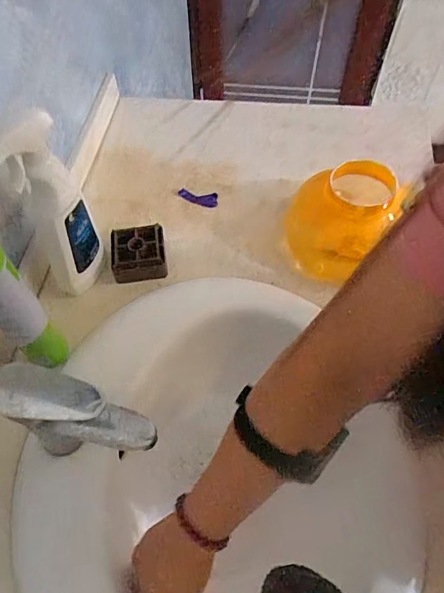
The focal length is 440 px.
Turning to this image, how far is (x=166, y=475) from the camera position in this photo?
578 mm

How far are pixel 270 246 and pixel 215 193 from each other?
0.150 m

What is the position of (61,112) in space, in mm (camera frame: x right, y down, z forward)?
(-259, -296, 674)

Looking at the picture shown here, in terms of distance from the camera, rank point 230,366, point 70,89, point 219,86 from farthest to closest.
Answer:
point 219,86 → point 70,89 → point 230,366

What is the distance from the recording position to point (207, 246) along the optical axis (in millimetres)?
685

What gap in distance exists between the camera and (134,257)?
0.631 meters

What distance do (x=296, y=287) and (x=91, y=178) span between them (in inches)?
16.30

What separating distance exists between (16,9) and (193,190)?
358 mm

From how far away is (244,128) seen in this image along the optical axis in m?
0.829

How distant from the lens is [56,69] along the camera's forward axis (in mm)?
648

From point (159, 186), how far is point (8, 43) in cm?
30.3

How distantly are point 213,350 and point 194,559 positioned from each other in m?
0.260

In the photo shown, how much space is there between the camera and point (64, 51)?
66.8cm

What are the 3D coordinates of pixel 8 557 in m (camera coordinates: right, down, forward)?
(-0.237, 0.287, 0.469)

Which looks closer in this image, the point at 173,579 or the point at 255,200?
the point at 173,579

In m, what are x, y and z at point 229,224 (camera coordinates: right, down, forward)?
(0.009, -0.120, 0.714)

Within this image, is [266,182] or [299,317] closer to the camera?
[299,317]

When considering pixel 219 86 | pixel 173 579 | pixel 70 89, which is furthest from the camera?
pixel 219 86

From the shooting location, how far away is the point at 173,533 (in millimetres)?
465

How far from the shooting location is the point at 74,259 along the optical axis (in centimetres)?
58.6

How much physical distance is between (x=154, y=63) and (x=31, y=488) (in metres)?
1.269

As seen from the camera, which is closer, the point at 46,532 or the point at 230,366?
the point at 46,532

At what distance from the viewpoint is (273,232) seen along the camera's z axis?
2.271 ft
